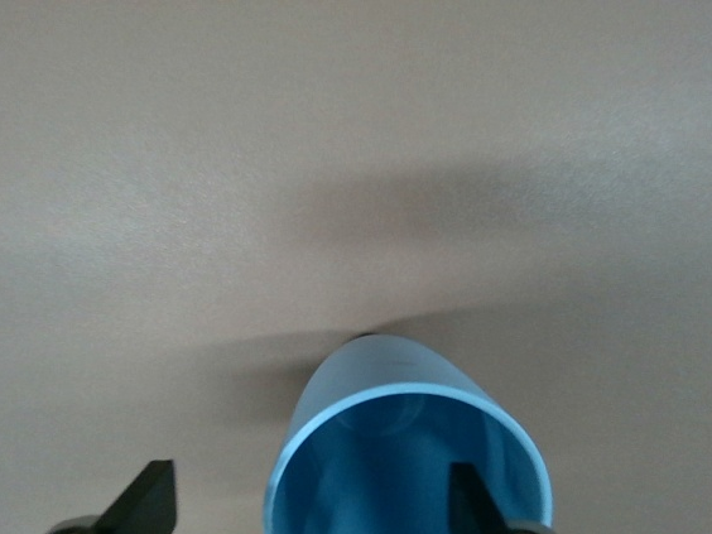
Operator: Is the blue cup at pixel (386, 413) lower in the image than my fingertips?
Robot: no
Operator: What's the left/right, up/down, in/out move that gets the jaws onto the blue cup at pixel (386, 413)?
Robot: 0.031 m right, 0.009 m up and 0.062 m forward
